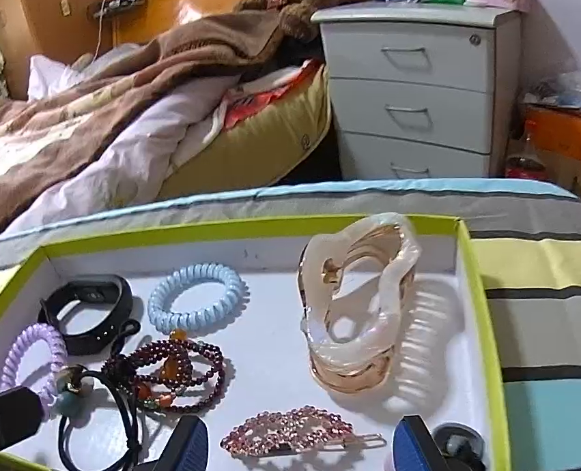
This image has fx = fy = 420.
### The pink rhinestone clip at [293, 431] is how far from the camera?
That's 14.9 centimetres.

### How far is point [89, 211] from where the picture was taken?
I'd say 56.6 centimetres.

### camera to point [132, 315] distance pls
Its depth is about 22.8 centimetres.

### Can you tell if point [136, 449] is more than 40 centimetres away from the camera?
No.

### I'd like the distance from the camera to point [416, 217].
About 20.8 centimetres from the camera.

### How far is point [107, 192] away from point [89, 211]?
Close to 4.3 centimetres.

